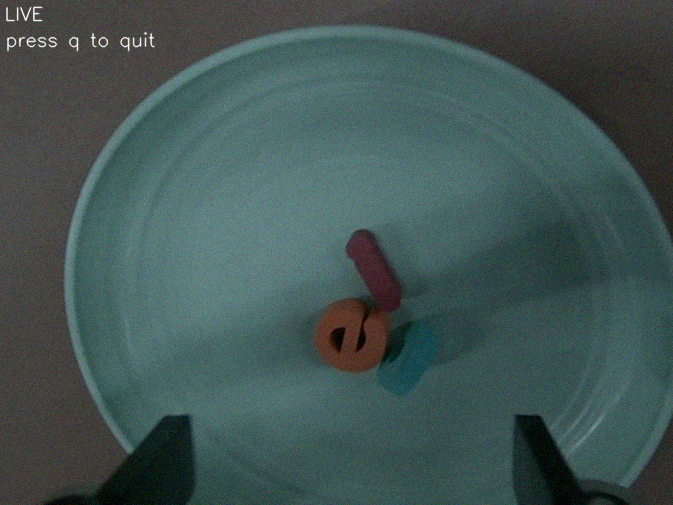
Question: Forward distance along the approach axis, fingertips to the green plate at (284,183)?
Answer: Around 2.4 centimeters

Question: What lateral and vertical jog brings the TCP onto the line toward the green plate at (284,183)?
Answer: Left by 2.4 centimeters, up by 7.2 centimeters

